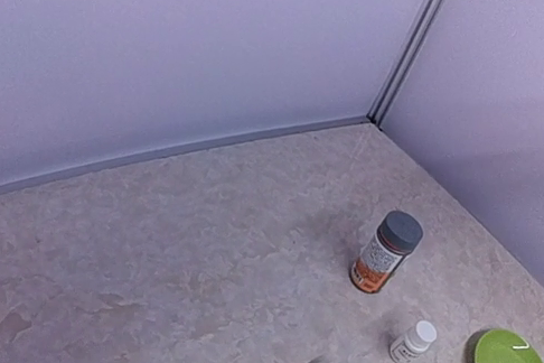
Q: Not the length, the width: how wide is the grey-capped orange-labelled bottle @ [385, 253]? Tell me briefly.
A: The grey-capped orange-labelled bottle @ [385, 253]: about 0.048 metres.
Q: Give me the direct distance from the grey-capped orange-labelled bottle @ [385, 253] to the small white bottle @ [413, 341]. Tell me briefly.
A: About 0.108 metres, straight-line.
